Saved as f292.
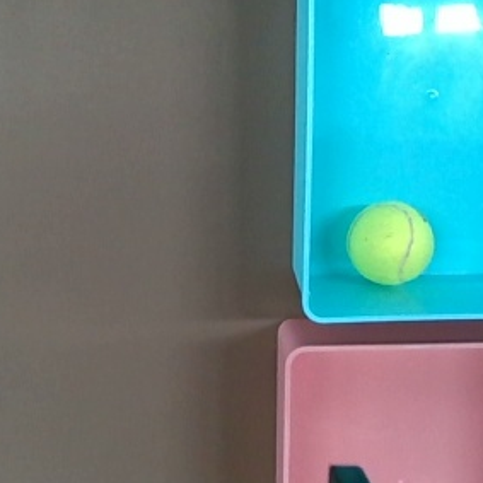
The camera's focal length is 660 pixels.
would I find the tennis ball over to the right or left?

right

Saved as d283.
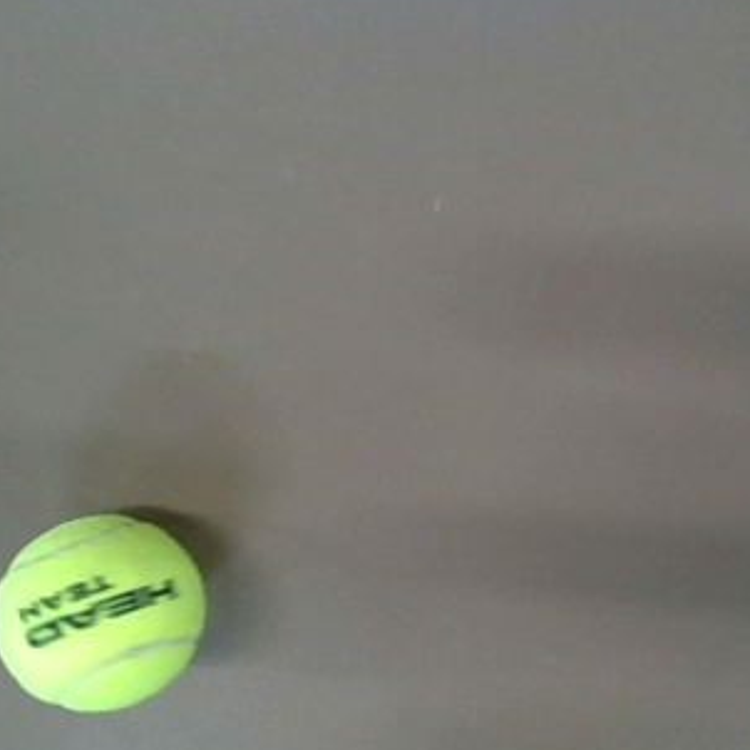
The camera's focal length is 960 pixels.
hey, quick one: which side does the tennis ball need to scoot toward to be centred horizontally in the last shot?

right

